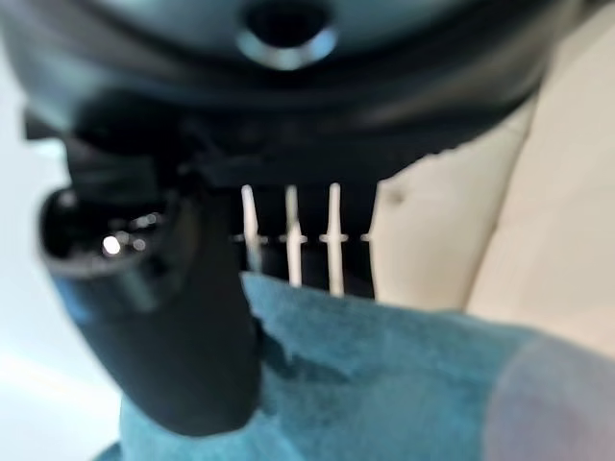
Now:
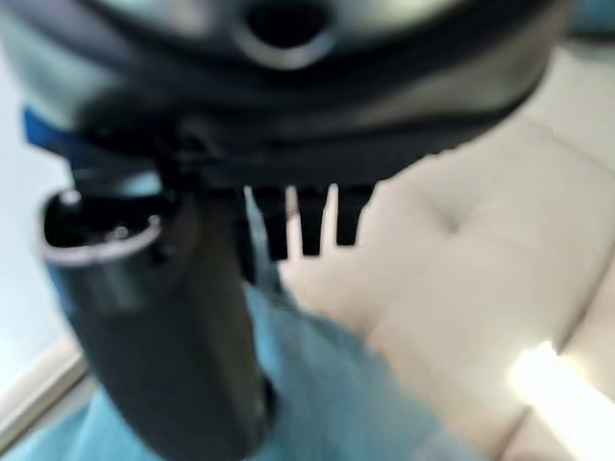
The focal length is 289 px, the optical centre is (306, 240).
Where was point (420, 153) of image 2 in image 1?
on the gripper
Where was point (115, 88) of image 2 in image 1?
on the gripper
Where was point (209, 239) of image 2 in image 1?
on the gripper
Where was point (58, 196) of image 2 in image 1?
on the gripper
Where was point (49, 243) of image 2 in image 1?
on the gripper
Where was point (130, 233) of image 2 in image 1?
on the gripper
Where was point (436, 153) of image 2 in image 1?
on the gripper
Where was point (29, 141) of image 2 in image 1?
on the gripper
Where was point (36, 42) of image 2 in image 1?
on the gripper
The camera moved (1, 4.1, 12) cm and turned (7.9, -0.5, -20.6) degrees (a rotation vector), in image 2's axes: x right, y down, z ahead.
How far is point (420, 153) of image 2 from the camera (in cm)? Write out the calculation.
Same point in image 1: it moves with the camera, so can't triangulate
Depth ≈ 5.8 cm
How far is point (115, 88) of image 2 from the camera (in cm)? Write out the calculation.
Same point in image 1: it moves with the camera, so can't triangulate
Depth ≈ 4.5 cm
